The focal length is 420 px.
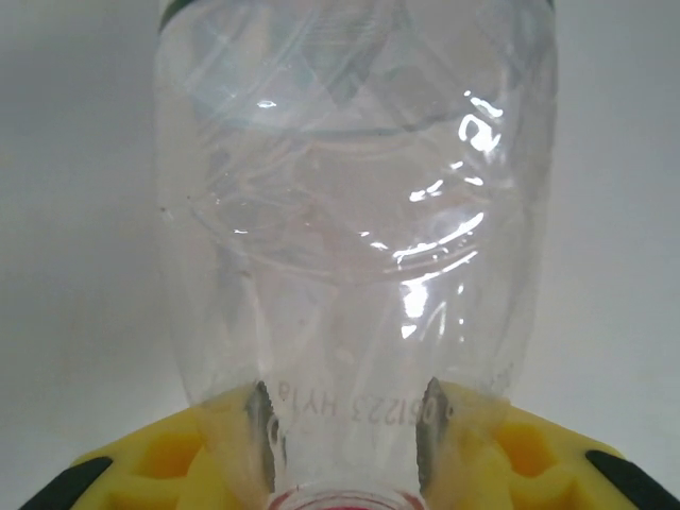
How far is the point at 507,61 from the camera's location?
25.6 cm

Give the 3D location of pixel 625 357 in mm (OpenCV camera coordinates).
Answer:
(151, 55, 219)

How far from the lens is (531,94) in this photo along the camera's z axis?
25.4 cm

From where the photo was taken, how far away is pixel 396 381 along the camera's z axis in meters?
0.199

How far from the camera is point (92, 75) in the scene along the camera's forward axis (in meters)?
0.211

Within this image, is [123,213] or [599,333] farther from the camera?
[599,333]

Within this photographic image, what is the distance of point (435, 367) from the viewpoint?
20.7 centimetres

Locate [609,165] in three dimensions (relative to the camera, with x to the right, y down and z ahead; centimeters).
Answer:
(16.3, -5.4, 25.1)

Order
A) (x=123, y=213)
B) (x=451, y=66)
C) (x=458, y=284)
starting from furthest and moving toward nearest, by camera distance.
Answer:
(x=451, y=66) > (x=458, y=284) > (x=123, y=213)

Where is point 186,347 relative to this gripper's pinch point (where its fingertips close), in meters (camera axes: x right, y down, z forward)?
(-0.071, 0.007, 0.093)

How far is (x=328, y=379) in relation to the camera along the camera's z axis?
19.3cm

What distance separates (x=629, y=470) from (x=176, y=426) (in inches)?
2.87

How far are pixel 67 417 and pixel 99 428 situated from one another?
0.54 inches

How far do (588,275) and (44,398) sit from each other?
0.269 meters

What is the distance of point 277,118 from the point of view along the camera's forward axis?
226 millimetres

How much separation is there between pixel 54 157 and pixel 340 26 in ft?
0.556

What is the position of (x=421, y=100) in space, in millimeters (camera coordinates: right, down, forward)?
(47, -89, 241)

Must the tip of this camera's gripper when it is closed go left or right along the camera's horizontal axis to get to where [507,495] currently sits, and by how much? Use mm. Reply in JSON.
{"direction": "right", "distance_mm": 20}

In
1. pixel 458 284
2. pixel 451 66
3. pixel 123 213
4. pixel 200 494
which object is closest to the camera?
pixel 200 494

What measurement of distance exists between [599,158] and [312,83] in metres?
0.178

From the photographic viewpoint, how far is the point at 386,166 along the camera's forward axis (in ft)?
0.748

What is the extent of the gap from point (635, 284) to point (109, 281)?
273 millimetres

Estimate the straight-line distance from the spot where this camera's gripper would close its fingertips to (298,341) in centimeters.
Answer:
10.7

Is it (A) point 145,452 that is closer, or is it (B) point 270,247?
(A) point 145,452

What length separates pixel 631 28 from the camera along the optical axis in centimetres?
28.5

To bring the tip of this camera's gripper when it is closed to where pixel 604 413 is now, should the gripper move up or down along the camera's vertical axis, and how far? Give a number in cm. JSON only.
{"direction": "down", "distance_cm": 4.6}

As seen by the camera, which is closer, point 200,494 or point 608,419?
point 200,494
